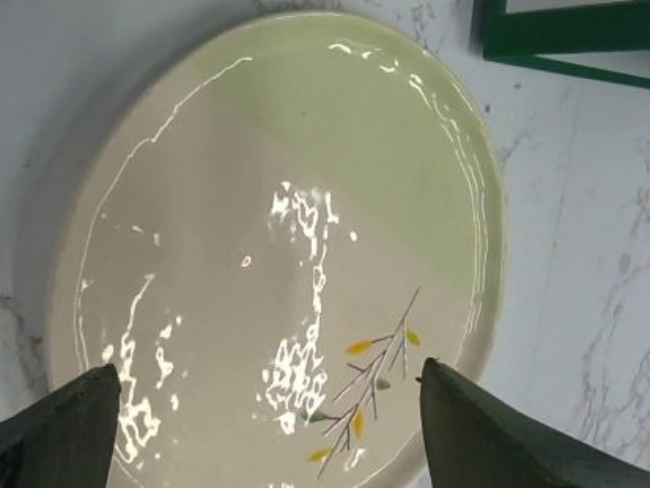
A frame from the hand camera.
Prompt: How much approach distance remains between the fingertips and the green binder?
Response: 0.132m

Prompt: How far is the green binder displaced sideways from the gripper fingers?
Response: right 0.128m

Prompt: Lateral shift needed to align the end effector with the plate seen at (284, 236)?
Response: right 0.006m

Prompt: What forward advance puts the fingertips level with the plate seen at (284, 236)?
Response: 0.087m

